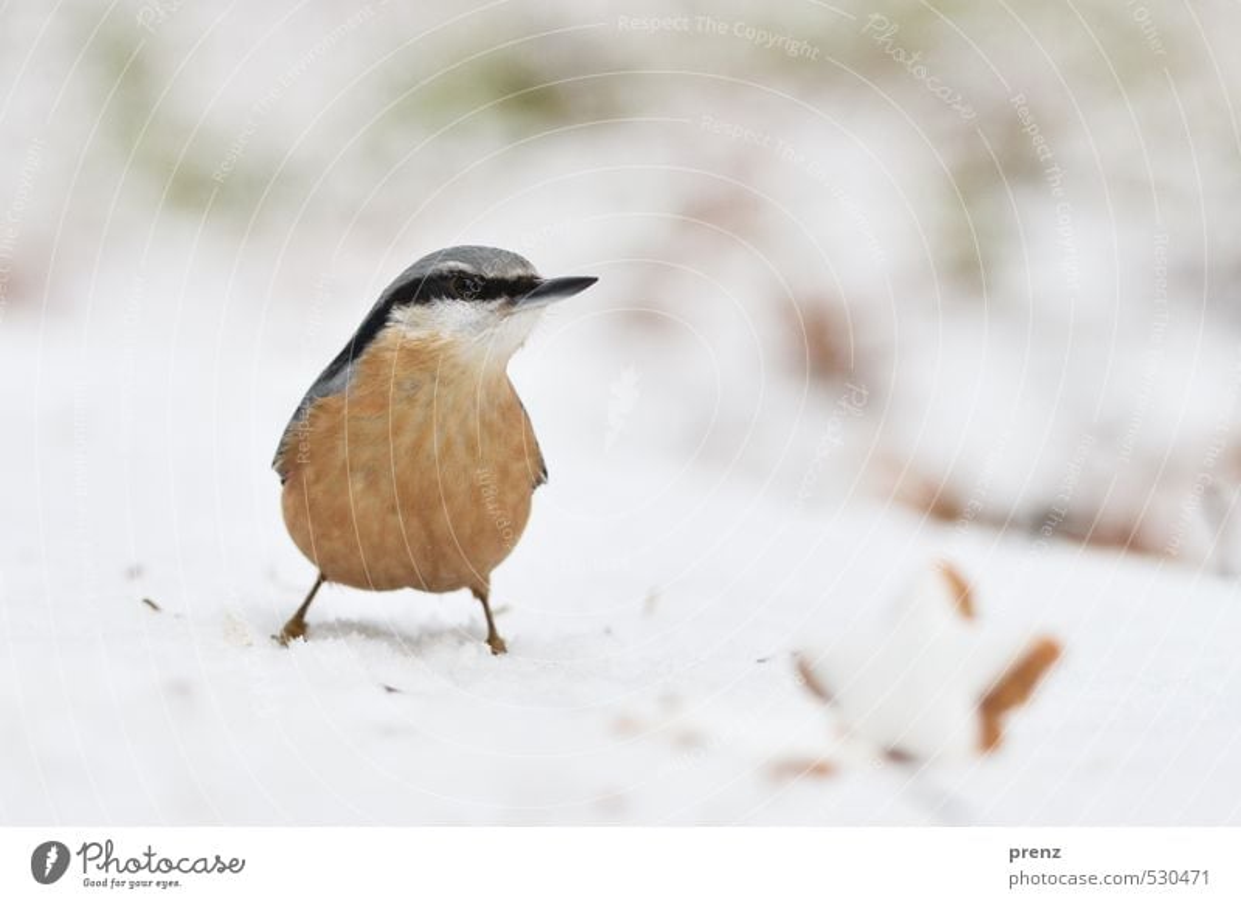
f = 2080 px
Find the depth of the brown leaf fragment at (x=1015, y=689). (in centimeters)
45.1 cm
